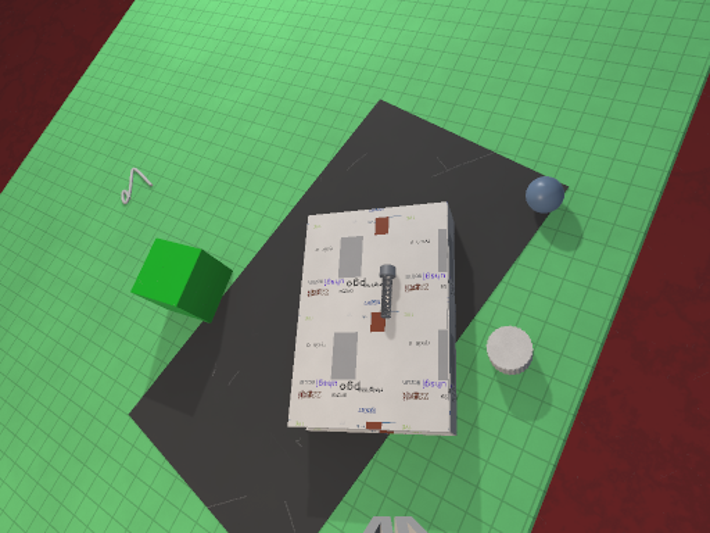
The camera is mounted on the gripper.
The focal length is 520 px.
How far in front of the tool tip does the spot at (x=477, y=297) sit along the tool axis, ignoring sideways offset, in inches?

around 11.8 inches

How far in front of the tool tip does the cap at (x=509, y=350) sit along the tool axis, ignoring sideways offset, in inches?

around 10.1 inches

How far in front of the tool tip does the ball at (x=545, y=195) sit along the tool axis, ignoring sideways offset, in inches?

around 11.5 inches

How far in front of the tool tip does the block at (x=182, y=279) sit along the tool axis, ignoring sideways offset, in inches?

around 13.2 inches

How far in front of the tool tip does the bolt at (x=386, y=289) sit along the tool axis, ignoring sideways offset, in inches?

around 11.0 inches

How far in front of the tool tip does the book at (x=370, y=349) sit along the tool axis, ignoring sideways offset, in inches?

around 10.7 inches

